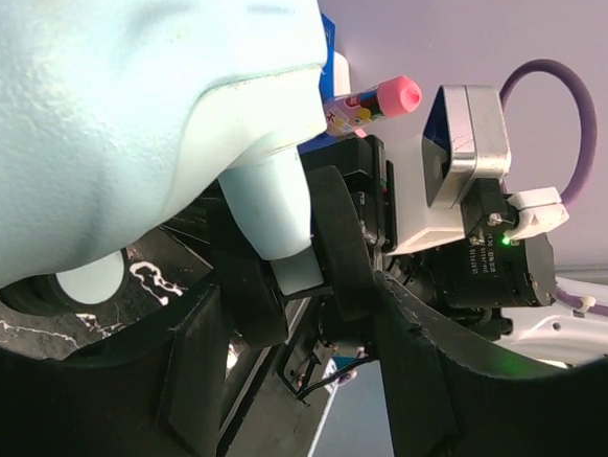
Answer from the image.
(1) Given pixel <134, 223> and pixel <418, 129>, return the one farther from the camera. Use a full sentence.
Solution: Measured from the camera, the farther of pixel <134, 223> and pixel <418, 129> is pixel <418, 129>.
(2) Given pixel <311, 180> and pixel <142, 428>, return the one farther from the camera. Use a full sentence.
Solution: Measured from the camera, the farther of pixel <311, 180> and pixel <142, 428> is pixel <311, 180>.
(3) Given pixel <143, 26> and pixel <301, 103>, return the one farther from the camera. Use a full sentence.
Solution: Measured from the camera, the farther of pixel <143, 26> and pixel <301, 103> is pixel <301, 103>.
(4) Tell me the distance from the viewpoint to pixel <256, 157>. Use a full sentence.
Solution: The camera's distance to pixel <256, 157> comes out to 104 millimetres.
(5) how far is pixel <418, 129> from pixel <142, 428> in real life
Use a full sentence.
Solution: The distance from pixel <142, 428> to pixel <418, 129> is 636 millimetres.
